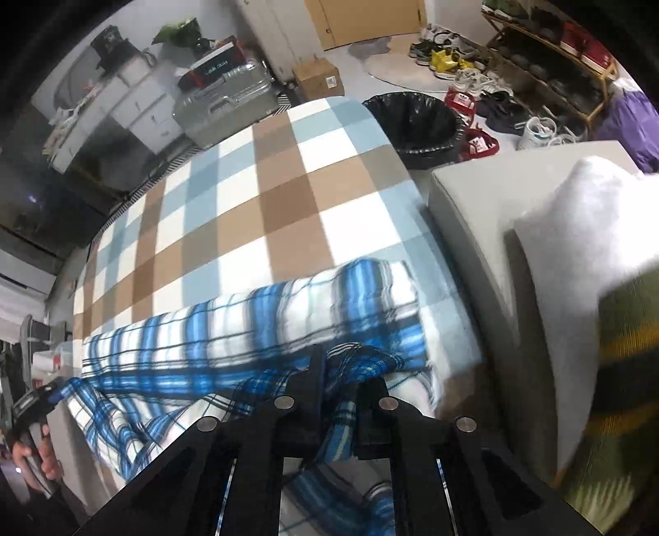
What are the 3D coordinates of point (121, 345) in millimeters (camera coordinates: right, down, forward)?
(-269, 75, 229)

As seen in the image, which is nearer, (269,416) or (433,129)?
(269,416)

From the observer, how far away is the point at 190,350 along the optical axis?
20.8 centimetres

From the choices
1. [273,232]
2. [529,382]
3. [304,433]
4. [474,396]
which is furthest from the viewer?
[273,232]

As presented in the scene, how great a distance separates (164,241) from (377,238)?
0.320m

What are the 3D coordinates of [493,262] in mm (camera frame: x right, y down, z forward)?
(105, -15, 147)

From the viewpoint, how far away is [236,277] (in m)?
0.263

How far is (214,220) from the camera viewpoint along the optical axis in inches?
11.81

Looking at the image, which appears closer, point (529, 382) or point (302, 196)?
point (529, 382)

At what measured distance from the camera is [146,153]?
41.74 inches

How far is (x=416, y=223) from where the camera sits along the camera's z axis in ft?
0.740

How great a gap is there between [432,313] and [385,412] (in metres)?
0.139

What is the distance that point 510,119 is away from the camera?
61.2 centimetres

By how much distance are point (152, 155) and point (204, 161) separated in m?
1.294

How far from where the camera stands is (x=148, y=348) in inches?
8.63

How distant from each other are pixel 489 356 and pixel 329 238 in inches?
7.04

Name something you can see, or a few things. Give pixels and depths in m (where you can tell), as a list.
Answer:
- silver suitcase (223, 103): 0.852 m
- shoe rack (548, 54)
- white pillow (585, 231)
- grey padded ledge (466, 215): 0.160 m
- black bin (416, 120): 0.479 m
- shirt (255, 326)

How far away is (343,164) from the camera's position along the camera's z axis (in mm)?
268
